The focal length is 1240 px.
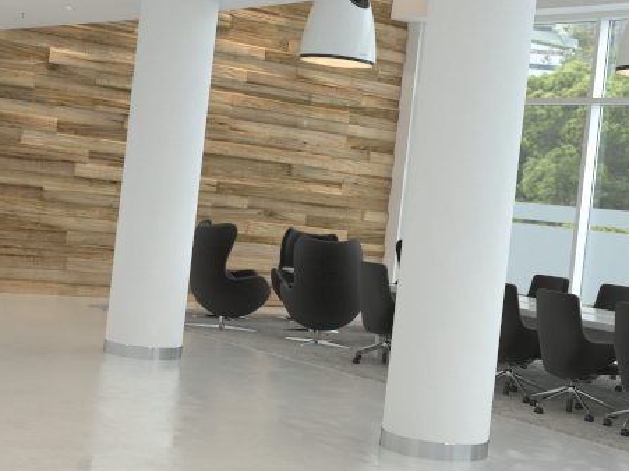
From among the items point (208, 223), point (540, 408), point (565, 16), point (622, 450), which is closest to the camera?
point (622, 450)

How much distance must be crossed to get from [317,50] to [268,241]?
13.3ft

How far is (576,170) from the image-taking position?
1589cm

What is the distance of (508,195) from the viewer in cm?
743

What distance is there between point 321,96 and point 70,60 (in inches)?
147

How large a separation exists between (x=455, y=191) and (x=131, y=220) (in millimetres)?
3935

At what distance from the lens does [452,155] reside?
7314 millimetres

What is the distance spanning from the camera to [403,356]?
293 inches

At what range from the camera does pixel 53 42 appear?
15.2 meters

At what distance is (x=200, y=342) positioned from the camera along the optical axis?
12.1 m

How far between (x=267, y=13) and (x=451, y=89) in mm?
9821

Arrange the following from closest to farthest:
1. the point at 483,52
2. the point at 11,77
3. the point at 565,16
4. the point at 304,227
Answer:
the point at 483,52, the point at 11,77, the point at 565,16, the point at 304,227

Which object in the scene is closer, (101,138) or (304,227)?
(101,138)

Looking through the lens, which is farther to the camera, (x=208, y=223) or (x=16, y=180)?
(x=16, y=180)

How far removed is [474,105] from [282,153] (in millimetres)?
9867

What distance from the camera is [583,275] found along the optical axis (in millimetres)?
15683

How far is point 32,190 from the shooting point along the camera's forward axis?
15185mm

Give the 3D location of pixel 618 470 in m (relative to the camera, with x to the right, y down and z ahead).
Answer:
(1.88, 1.45, 7.60)

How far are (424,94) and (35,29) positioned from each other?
28.5 feet

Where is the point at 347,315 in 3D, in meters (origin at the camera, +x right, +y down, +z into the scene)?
(0.35, 0.82, 12.73)

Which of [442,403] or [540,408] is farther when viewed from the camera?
[540,408]

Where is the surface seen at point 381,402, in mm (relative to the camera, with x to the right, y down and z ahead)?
(510, 1265, 9402)

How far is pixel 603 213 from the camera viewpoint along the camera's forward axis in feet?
50.9
